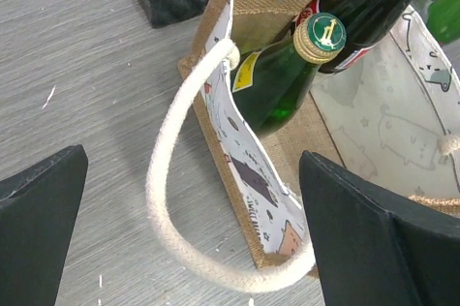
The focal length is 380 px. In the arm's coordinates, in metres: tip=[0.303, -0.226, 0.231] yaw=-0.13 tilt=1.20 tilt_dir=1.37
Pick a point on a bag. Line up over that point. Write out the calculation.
Bag: at (392, 118)
Going straight down, the gripper lands at: (150, 202)
Error right in the picture ≈ 0.199 m
Error up in the picture ≈ 0.068 m
Picture right, in the arm's axes = (cos(yaw), sin(yaw)) = (cos(-0.13), sin(-0.13)) = (0.992, -0.130)
Picture up, in the arm's axes = (-sin(yaw), cos(yaw)) = (0.130, 0.992)
Move = error right × picture right + error up × picture up = 0.199 × (0.992, -0.130) + 0.068 × (0.130, 0.992) = (0.206, 0.042) m
New position = tip + move = (0.303, -0.226) + (0.206, 0.042) = (0.509, -0.184) m
Distance to move = √(0.206² + 0.042²) = 0.210 m
Lined up to begin with (within 0.02 m)? 0.210 ≥ 0.02, so no
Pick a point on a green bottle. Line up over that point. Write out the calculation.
Green bottle: at (273, 75)
Going straight down, the gripper lands at: (150, 202)
Error right in the picture ≈ 0.070 m
Error up in the picture ≈ 0.076 m
Picture right, in the arm's axes = (cos(yaw), sin(yaw)) = (cos(-0.13), sin(-0.13)) = (0.992, -0.130)
Picture up, in the arm's axes = (-sin(yaw), cos(yaw)) = (0.130, 0.992)
Move = error right × picture right + error up × picture up = 0.070 × (0.992, -0.130) + 0.076 × (0.130, 0.992) = (0.079, 0.066) m
New position = tip + move = (0.303, -0.226) + (0.079, 0.066) = (0.382, -0.160) m
Distance to move = √(0.079² + 0.066²) = 0.103 m
Lined up to begin with (within 0.02 m)? 0.103 ≥ 0.02, so no
